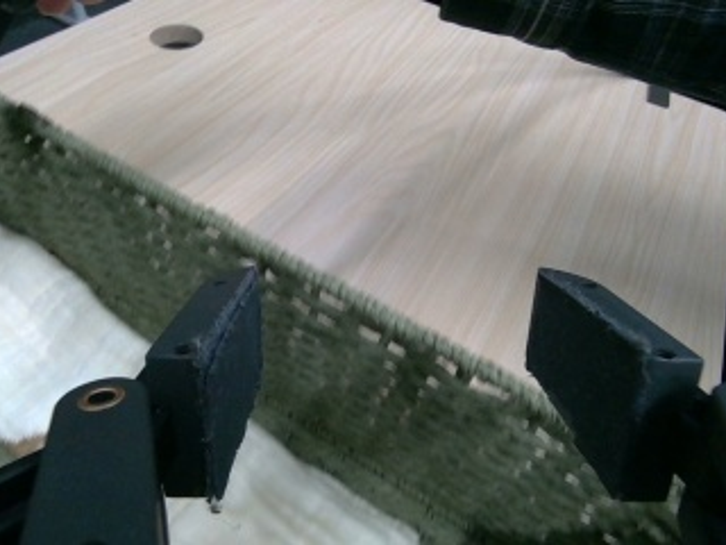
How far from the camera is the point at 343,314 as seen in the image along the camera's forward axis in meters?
0.165

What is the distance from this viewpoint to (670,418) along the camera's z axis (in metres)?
0.071

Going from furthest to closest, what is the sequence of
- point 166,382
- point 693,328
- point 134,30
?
point 134,30
point 693,328
point 166,382

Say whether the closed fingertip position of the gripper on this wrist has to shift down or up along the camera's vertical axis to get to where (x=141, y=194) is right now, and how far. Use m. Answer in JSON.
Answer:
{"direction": "up", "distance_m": 0.036}

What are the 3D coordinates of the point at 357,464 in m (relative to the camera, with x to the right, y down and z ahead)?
(-0.003, 0.092, 0.235)

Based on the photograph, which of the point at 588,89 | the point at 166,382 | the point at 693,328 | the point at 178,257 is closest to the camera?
the point at 166,382

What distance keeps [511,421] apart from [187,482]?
112 mm

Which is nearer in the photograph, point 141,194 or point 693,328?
point 141,194

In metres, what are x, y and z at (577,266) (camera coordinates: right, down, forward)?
(0.151, -0.004, 0.349)

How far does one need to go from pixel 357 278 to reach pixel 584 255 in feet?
0.554

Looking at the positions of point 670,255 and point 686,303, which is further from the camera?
point 670,255

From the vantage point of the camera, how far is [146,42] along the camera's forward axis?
1.493ft

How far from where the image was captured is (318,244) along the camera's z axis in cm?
33.0

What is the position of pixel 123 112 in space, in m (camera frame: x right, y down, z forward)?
(-0.192, -0.128, 0.387)

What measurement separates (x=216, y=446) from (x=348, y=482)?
0.179m

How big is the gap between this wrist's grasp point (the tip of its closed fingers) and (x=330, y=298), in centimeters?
5.5

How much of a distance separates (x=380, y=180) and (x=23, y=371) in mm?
258

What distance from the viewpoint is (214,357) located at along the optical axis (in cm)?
7.2

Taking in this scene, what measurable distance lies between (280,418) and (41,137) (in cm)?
16.4

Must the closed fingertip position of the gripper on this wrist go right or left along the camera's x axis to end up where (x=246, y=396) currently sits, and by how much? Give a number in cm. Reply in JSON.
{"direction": "left", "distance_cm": 2.9}

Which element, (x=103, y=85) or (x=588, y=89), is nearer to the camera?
(x=103, y=85)

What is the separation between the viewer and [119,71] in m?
0.421

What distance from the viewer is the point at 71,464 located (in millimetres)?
53

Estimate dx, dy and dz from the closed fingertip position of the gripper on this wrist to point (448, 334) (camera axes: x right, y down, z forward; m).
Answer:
(0.043, 0.031, 0.187)

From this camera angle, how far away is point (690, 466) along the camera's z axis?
0.068 meters

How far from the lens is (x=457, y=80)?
0.483m

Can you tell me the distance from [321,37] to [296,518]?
0.450 m
